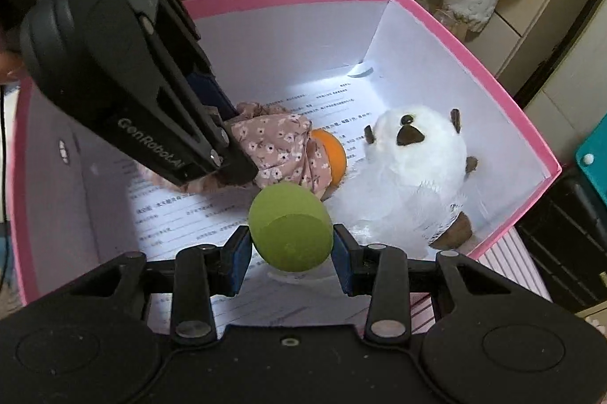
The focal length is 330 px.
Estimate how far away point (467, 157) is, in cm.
22.7
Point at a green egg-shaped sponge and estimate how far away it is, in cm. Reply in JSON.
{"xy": [290, 223], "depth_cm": 13.6}
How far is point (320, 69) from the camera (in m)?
0.294
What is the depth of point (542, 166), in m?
0.172
